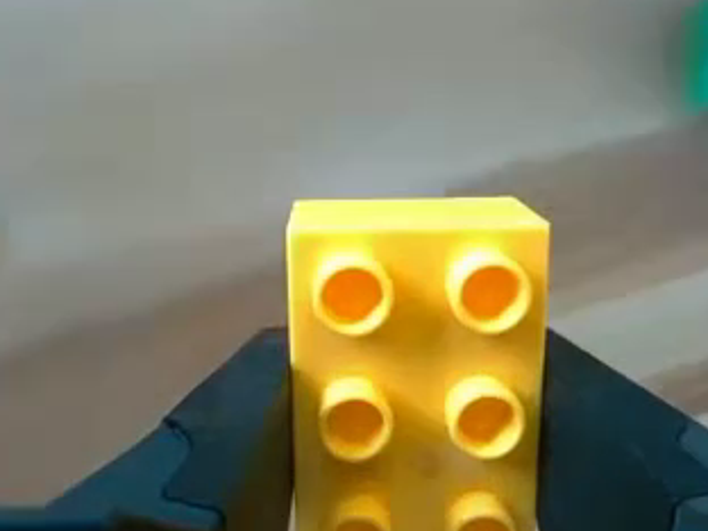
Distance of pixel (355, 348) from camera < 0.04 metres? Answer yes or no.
no
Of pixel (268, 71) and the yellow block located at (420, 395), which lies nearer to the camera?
yellow block located at (420, 395)
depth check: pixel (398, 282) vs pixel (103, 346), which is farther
pixel (103, 346)
